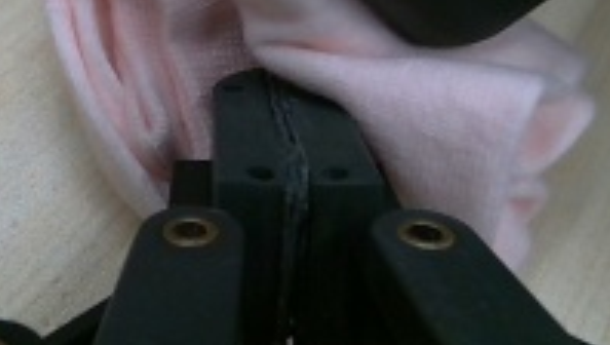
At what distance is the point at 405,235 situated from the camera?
6.3 centimetres

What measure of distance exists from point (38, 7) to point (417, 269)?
3.79 inches

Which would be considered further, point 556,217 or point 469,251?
point 556,217

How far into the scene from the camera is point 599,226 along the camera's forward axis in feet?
0.43

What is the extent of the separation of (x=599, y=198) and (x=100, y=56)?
0.10 meters

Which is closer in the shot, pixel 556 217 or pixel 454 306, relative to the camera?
pixel 454 306

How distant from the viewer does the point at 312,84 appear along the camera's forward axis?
0.09 metres

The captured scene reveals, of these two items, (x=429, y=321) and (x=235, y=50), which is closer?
(x=429, y=321)

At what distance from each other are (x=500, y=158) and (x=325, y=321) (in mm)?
28

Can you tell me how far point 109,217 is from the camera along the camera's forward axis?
108mm

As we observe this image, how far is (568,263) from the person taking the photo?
12.6cm

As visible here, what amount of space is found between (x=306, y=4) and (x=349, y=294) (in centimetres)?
3.4

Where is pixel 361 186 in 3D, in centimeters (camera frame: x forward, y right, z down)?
(6.9, 0.5, 0.1)

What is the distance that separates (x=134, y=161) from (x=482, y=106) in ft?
0.18

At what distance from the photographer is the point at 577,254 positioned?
0.419 ft

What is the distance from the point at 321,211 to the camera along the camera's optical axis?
2.69 inches

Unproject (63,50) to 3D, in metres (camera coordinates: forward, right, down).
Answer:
(0.113, -0.043, -0.021)

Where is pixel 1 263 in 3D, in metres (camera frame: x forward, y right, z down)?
(0.101, -0.047, 0.014)

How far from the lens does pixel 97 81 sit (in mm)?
111

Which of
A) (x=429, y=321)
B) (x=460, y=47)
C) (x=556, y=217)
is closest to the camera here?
(x=429, y=321)

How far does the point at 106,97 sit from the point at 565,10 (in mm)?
106

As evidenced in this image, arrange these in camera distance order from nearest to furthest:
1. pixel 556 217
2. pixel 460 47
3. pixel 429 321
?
1. pixel 429 321
2. pixel 460 47
3. pixel 556 217

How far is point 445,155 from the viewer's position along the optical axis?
0.08m
